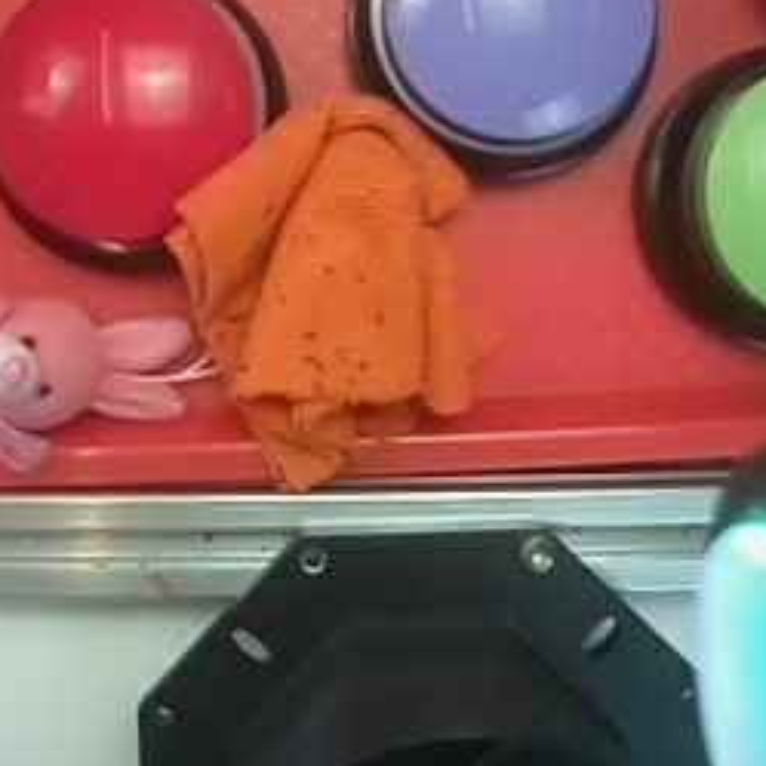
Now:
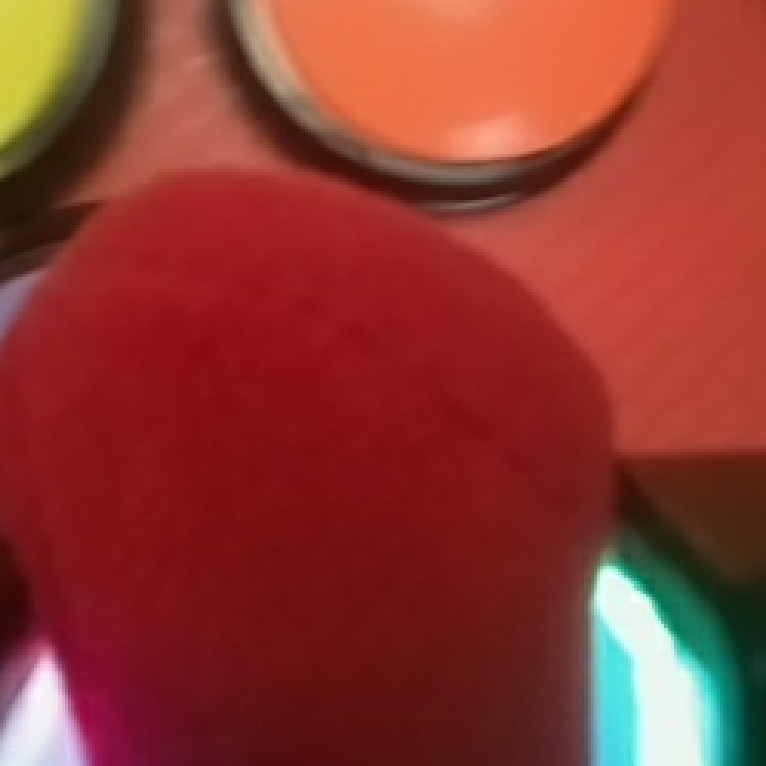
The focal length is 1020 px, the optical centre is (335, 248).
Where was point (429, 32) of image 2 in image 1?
out of view
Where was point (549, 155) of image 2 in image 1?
out of view
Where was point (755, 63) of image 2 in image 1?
out of view
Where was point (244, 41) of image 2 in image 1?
out of view
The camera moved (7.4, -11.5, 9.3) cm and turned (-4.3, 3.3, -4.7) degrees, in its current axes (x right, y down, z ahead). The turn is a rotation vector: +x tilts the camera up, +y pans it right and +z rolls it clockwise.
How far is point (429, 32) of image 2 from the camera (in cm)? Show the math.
Same point in image 1: out of view, so can't triangulate
Depth by eye: about 16.2 cm
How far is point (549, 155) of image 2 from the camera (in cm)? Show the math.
Same point in image 1: out of view, so can't triangulate
Depth by eye: about 17.6 cm
